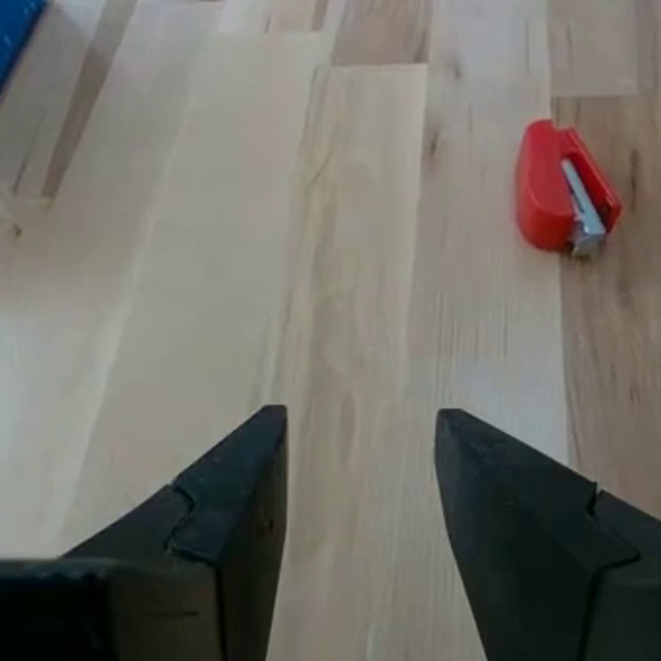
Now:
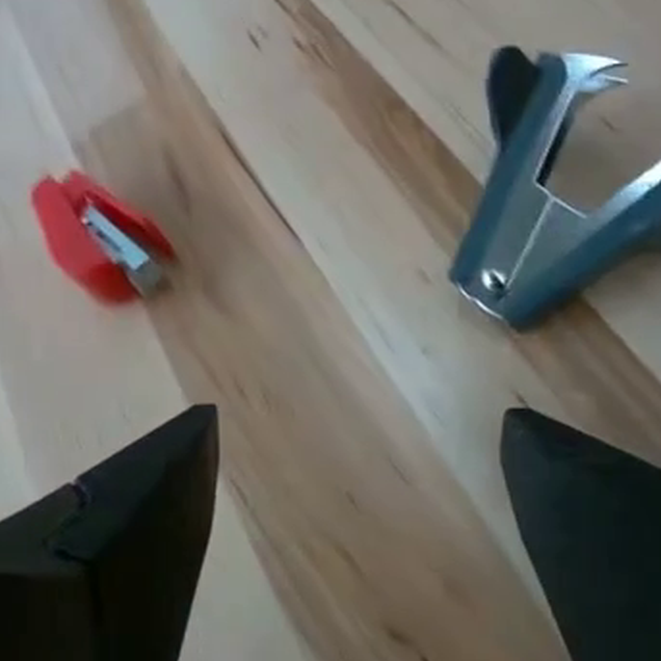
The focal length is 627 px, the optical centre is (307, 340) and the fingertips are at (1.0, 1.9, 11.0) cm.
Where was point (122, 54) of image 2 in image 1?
[631, 51]
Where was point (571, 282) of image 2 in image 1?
out of view
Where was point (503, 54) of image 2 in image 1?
out of view
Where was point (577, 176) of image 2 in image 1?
out of view
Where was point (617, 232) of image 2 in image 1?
out of view
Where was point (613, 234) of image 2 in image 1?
out of view
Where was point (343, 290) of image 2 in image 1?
out of view
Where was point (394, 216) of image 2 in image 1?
out of view
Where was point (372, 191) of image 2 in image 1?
out of view
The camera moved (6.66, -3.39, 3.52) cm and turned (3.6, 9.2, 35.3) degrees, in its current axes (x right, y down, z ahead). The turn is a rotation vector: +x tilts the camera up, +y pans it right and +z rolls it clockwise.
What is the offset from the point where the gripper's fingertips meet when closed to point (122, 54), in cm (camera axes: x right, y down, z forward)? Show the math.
In image 1: (631, 51)
Lens distortion: small
Without the rotation = (631, 51) rotated by (-3.6, -9.2, -35.3) degrees = (317, 12)
Parallax in x = 317 - 122 = 195 px
Pixels from centre = 317 - 307 = 10 px
Depth = (focal length × move right - pixels from centre × move ahead) / parallax = (627 × 6.66 - 10 × 3.52) / 195 = (4175.82 - 35.2) / 195 = 4140.62 / 195 = 21.2 cm
Right of the camera = (x - centre x) × depth / focal length = (122 - 307) × 21.2 / 627 = -6.3 cm
Down from the camera = (y - centre y) × depth / focal length = (54 - 340) × 21.2 / 627 = -9.7 cm
Offset = (right, down, depth) - fingertips = (-6.3, -9.7, 21.2) - (1.0, 1.9, 11.0) = (-7.3, -11.6, 10.2) cm
Between the fingers? no
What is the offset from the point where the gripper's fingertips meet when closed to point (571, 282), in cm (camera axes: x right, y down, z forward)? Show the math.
In image 1: out of view, so can't triangulate
Depth by eye ≈ 12.2 cm
Right of the camera = (x - centre x) × depth / focal length = (571 - 307) × 12.2 / 627 = 5.1 cm
Down from the camera = (y - centre y) × depth / focal length = (282 - 340) × 12.2 / 627 = -1.1 cm
Offset = (right, down, depth) - fingertips = (5.1, -1.1, 12.2) - (1.0, 1.9, 11.0) = (4.1, -3.0, 1.2) cm
Between the fingers? no
